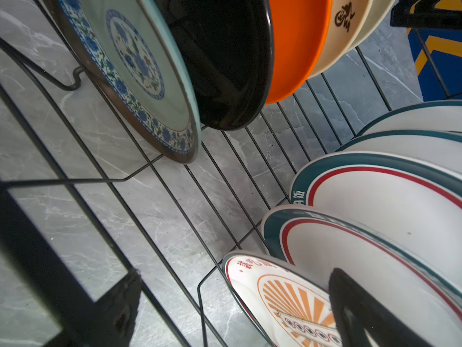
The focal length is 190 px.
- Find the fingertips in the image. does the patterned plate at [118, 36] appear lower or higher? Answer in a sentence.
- The patterned plate at [118, 36] is higher in the image.
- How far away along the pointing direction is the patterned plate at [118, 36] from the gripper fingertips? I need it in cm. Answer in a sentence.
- The fingertips would come level with the patterned plate at [118, 36] after a forward move of 9.0 cm.
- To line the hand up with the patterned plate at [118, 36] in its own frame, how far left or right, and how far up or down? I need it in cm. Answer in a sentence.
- To center the patterned plate at [118, 36] on the tool axis, the gripper moves 7.5 cm left and 10.4 cm up.
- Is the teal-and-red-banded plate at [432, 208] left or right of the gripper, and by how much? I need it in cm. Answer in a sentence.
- To be in line with the teal-and-red-banded plate at [432, 208], the fingertips should slide 13.4 cm right.
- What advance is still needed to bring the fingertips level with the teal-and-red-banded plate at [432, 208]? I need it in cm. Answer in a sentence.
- Along the tool axis, the teal-and-red-banded plate at [432, 208] sits beyond the tool tip by 4.3 cm.
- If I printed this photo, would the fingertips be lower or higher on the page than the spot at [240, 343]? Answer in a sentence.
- In the photo, the fingertips appear higher than the spot at [240, 343].
